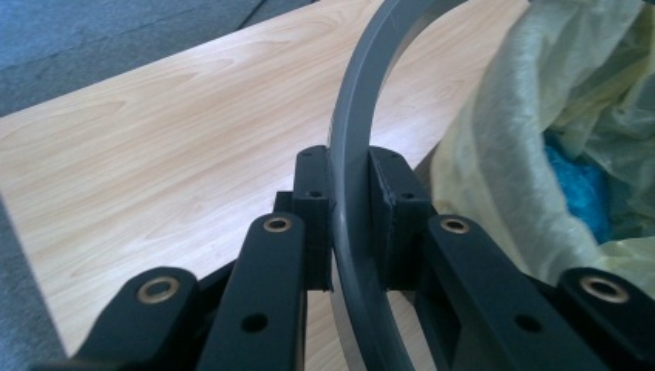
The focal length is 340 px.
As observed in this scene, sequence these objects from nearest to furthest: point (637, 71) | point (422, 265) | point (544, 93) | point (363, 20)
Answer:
point (422, 265) → point (544, 93) → point (637, 71) → point (363, 20)

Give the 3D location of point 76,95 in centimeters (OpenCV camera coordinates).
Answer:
(-30.0, -10.8, 39.8)

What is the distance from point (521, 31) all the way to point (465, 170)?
2.94 inches

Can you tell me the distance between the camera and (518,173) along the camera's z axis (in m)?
0.141

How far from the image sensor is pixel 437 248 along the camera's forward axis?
0.069 metres

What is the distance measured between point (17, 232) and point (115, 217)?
0.299 ft

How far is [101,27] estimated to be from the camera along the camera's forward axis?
3.720ft

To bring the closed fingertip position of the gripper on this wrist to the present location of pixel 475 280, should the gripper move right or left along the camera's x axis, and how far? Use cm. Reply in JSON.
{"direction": "right", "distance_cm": 2.2}

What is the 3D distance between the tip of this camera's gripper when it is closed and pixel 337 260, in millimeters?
31

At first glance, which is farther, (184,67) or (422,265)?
(184,67)

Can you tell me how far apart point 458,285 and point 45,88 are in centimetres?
136.5

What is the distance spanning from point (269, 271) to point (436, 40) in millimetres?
540

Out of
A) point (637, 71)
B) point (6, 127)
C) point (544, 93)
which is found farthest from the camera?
point (6, 127)

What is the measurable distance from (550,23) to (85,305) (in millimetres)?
438

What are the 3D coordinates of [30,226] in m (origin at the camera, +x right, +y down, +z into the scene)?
(-0.309, 0.042, 0.345)

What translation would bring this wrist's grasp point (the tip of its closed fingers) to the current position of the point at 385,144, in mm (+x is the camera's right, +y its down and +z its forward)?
(72, -49, 333)

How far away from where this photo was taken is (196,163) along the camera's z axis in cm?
39.4

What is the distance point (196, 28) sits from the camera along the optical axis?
1.194 meters

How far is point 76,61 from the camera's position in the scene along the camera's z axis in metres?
1.079

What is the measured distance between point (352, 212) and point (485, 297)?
0.141 ft

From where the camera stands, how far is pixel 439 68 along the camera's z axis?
49.6 cm

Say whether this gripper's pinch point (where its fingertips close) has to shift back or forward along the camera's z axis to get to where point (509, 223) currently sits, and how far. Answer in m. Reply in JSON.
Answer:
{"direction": "forward", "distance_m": 0.036}

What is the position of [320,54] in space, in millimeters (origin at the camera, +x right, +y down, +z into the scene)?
(-10, -184, 471)

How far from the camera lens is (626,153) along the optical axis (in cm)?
27.8

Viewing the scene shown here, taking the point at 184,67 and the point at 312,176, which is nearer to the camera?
the point at 312,176

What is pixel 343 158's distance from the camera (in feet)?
0.317
